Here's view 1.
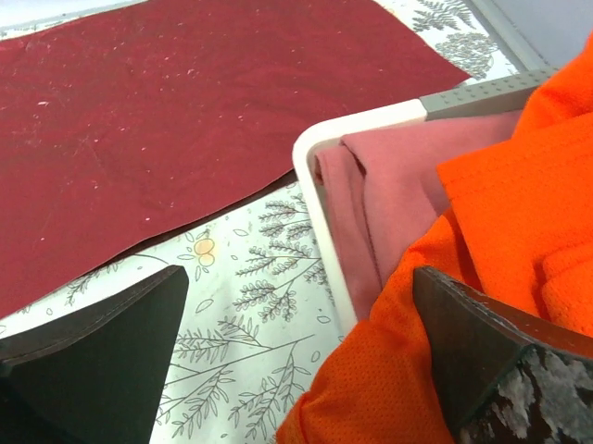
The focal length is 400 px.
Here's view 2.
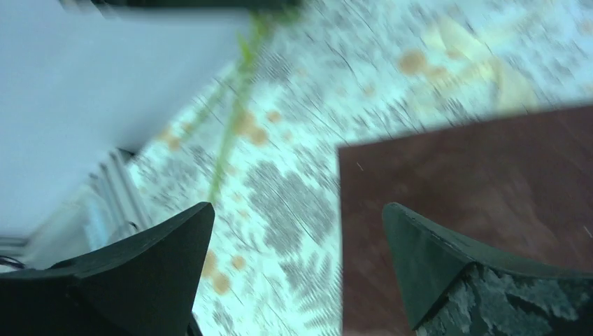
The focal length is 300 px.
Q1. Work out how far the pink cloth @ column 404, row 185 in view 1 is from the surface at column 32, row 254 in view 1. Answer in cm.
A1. 23.6

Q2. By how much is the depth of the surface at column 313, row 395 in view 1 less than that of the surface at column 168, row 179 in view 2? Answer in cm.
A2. 38.5

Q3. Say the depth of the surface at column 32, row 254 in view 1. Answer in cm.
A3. 25.7

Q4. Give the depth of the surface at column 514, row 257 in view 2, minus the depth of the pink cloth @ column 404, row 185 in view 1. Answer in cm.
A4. -8.2

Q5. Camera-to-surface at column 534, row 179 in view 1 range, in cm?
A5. 13.8

